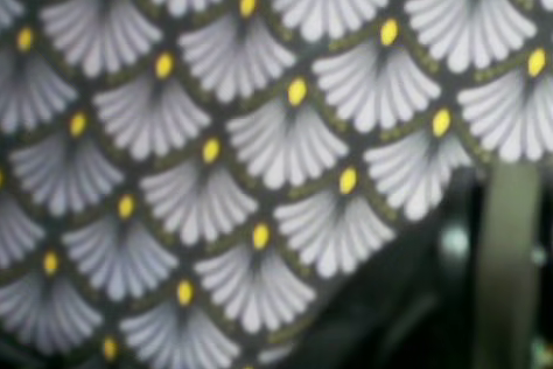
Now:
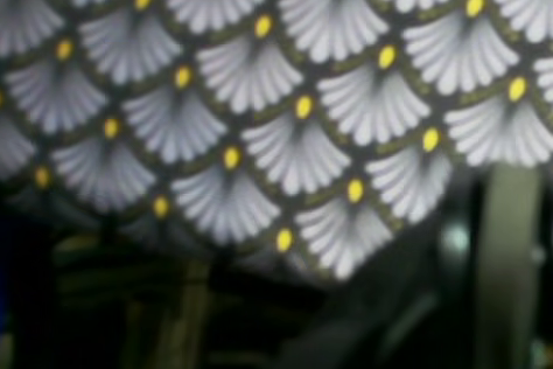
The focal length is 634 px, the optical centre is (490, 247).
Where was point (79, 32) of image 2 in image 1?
[10, 160]
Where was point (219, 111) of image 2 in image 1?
[169, 243]
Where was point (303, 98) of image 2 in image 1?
[260, 226]
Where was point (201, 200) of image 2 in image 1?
[153, 340]
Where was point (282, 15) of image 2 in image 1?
[231, 138]
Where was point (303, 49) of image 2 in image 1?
[256, 174]
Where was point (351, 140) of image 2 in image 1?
[313, 271]
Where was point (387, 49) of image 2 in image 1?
[347, 172]
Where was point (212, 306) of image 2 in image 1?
hidden
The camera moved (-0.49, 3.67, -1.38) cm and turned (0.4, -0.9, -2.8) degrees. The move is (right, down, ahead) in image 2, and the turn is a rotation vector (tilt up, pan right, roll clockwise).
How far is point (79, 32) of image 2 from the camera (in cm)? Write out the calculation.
Match in image 1: (10, 160)
Lens distortion: small
Without the rotation = (10, 160) rotated by (-0.4, 0.9, 2.8) degrees = (31, 143)
Parallax in y = 143 − 32 = 111 px
Pixels from centre = 143 − 247 = -104 px
Depth = (focal length × move down − pixels from centre × move ahead) / parallax = (634 × 3.67 − (-104) × (-1.38)) / 111 = (2326.78 − 143.52) / 111 = 2183.26 / 111 = 19.7 cm
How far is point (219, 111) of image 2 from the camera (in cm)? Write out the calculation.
Match in image 1: (169, 243)
Lens distortion: small
Without the rotation = (169, 243) rotated by (-0.4, 0.9, 2.8) degrees = (182, 232)
Parallax in y = 232 − 111 = 121 px
Pixels from centre = 232 − 247 = -15 px
Depth = (focal length × move down − pixels from centre × move ahead) / parallax = (634 × 3.67 − (-15) × (-1.38)) / 121 = (2326.78 − 20.7) / 121 = 2306.08 / 121 = 19.1 cm
